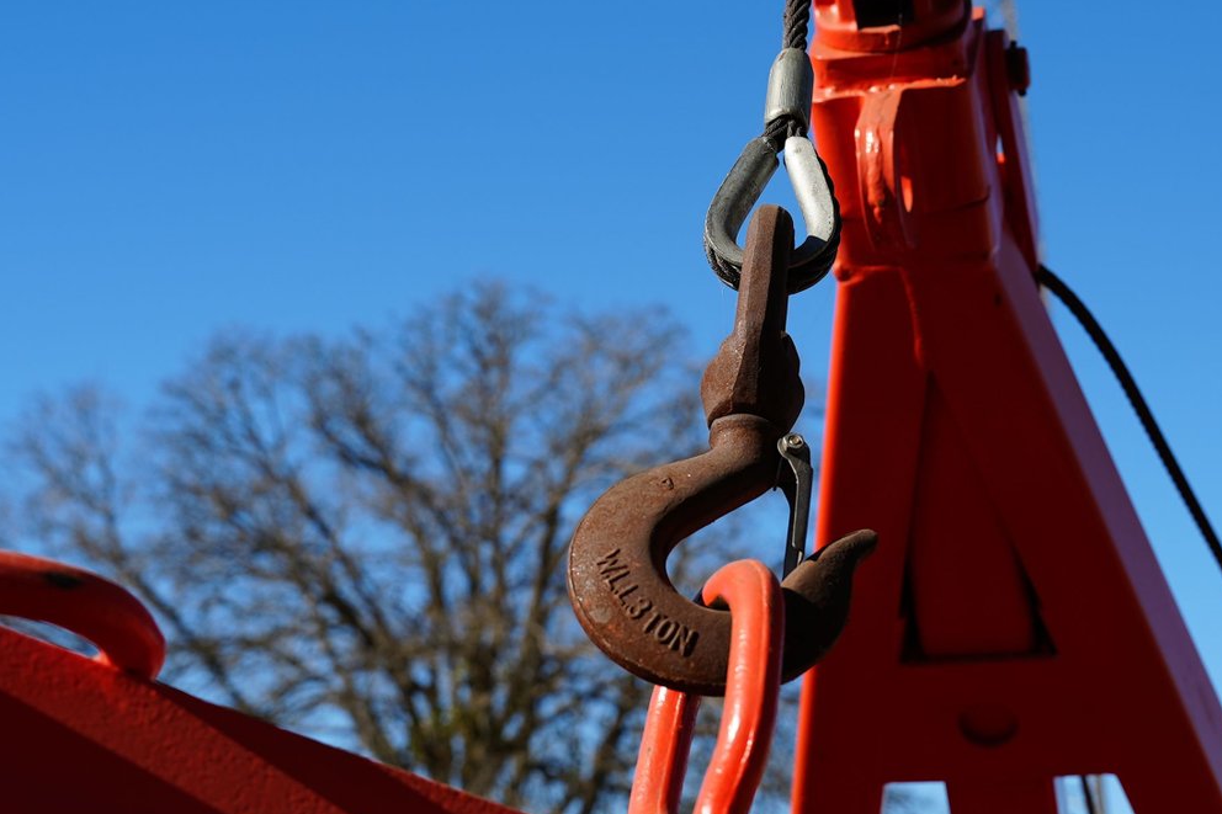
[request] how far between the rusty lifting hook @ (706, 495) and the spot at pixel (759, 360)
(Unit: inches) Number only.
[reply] 3.0
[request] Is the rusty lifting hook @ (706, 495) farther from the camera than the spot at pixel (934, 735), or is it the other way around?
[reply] spot at pixel (934, 735)
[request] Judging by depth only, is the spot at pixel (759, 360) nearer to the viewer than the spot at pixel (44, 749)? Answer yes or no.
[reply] no
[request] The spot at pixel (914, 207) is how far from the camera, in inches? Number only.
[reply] 67.5
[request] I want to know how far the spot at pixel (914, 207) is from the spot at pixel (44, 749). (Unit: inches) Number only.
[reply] 38.1
